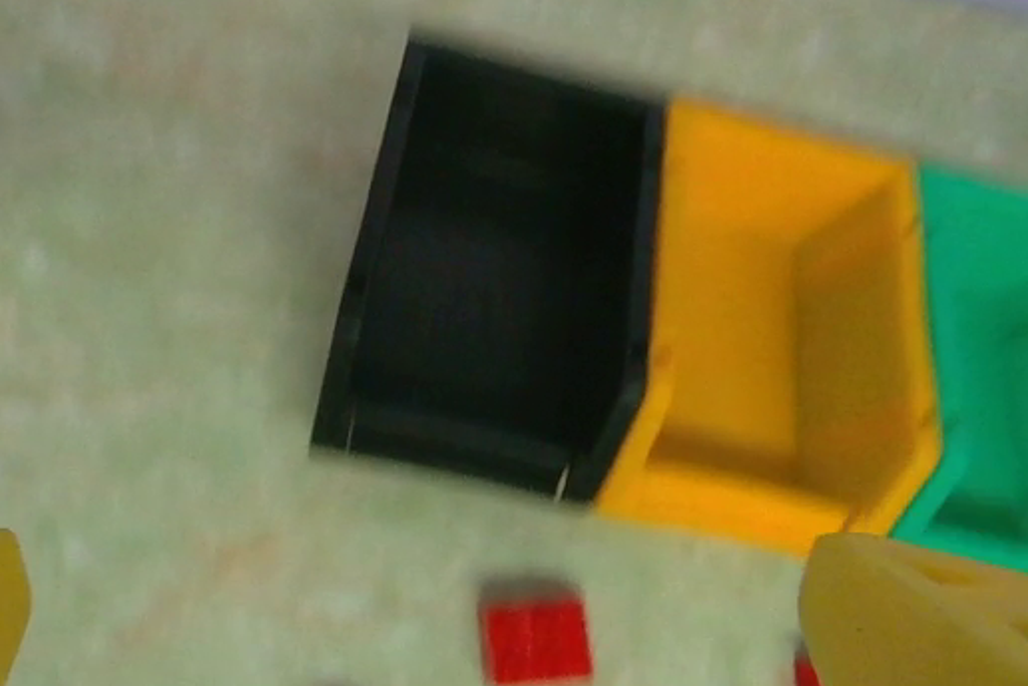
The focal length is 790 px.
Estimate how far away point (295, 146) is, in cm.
40.2
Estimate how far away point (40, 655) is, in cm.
30.2
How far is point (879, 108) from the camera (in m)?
0.473
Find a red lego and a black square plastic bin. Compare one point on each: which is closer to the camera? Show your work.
Red lego: pixel (532, 637), depth ~ 31.8 cm
Black square plastic bin: pixel (493, 332), depth ~ 37.8 cm
Depths: 31.8 < 37.8
Answer: red lego
